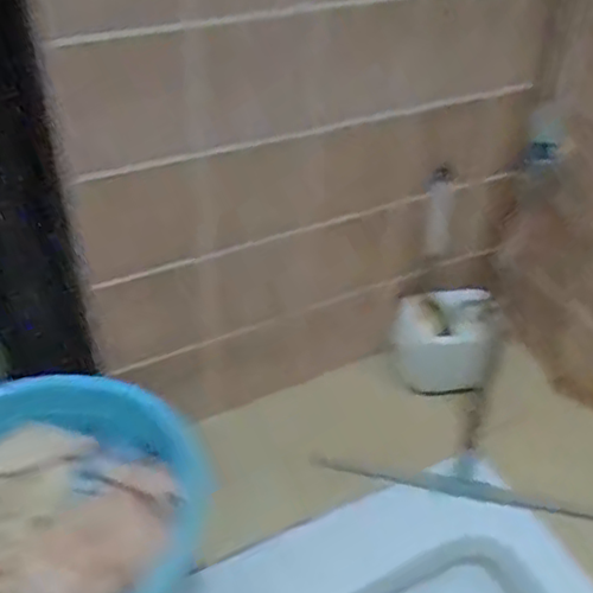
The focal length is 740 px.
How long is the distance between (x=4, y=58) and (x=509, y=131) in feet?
2.56

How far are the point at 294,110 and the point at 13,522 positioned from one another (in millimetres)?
630

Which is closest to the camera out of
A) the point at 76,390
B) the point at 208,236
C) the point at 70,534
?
the point at 70,534

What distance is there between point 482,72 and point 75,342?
68.0 centimetres

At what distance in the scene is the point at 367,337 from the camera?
123.9 cm

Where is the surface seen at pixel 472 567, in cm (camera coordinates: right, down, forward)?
(23.9, 36.7, 100.4)

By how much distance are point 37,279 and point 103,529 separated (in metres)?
0.31

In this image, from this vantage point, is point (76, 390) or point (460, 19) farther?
point (460, 19)

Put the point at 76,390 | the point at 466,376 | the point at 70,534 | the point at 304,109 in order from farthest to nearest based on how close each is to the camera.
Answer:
the point at 466,376 → the point at 304,109 → the point at 76,390 → the point at 70,534

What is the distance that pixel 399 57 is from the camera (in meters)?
1.02

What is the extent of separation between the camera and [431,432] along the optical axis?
1470 mm

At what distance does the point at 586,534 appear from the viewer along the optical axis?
1.05 meters

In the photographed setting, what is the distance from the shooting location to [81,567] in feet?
2.40

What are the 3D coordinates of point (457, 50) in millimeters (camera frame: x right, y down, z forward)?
(225, -345, 1016)

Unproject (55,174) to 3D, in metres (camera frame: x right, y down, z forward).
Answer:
(-0.238, -0.120, 0.742)

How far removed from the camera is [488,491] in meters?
1.06

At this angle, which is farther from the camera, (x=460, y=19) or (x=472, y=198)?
(x=472, y=198)

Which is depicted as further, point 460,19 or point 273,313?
point 273,313

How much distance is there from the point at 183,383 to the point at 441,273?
0.45 m

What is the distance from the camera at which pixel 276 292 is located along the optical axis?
3.489ft

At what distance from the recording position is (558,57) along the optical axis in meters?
1.01

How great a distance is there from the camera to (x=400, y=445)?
1472mm

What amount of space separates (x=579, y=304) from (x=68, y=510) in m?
0.78
